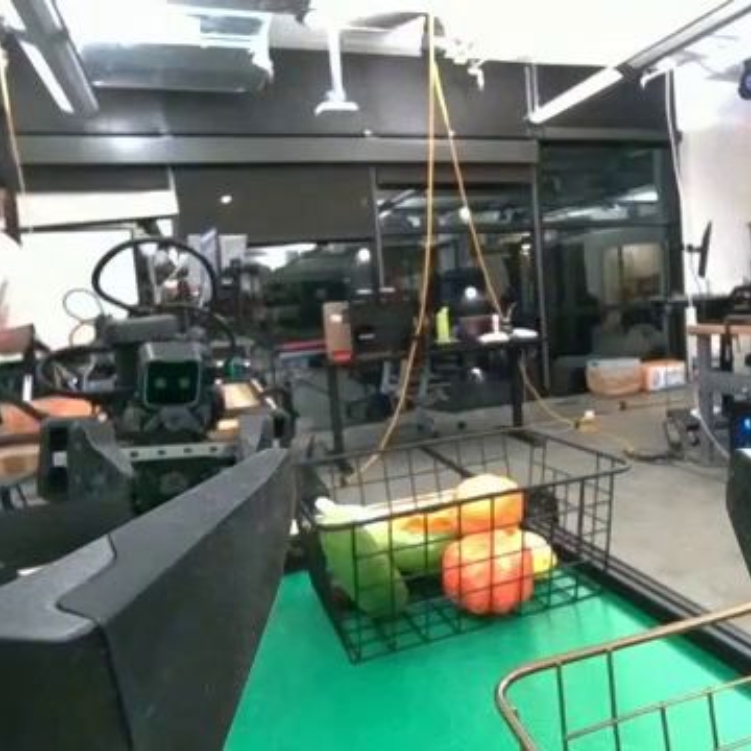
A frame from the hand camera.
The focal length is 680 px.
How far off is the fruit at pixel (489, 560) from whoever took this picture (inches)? 23.0 inches
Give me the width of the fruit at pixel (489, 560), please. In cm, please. 7.7 centimeters
